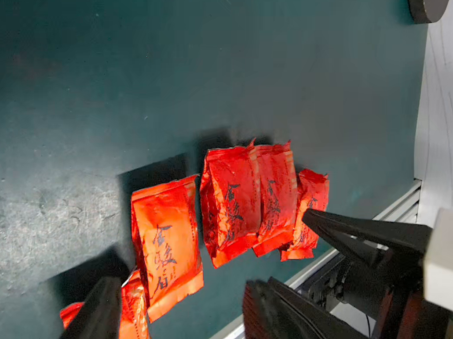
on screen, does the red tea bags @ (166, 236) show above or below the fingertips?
above
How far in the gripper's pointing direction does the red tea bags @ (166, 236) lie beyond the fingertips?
96 mm
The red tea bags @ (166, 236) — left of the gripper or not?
yes
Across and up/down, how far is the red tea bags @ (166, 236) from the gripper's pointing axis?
left 13 mm / down 71 mm
